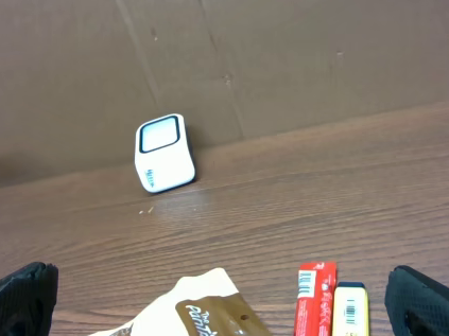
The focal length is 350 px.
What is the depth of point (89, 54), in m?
0.646
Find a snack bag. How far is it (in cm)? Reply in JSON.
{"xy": [201, 316], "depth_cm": 28.7}
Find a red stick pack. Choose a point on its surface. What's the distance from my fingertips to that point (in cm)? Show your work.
Where the fingertips would meet: at (222, 281), depth ≈ 9.5 cm
Red stick pack: at (318, 271), depth ≈ 30.7 cm
Forward = object depth - fingertip depth = 30.7 - 9.5 = 21.2 cm
Right of the fingertips ≈ 8.6 cm
Down from the fingertips ≈ 7.0 cm
Distance = √(forward² + right² + down²) = √(21.2² + 8.6² + 7.0²) = 23.9 cm
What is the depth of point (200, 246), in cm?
40.7
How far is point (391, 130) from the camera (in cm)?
50.6
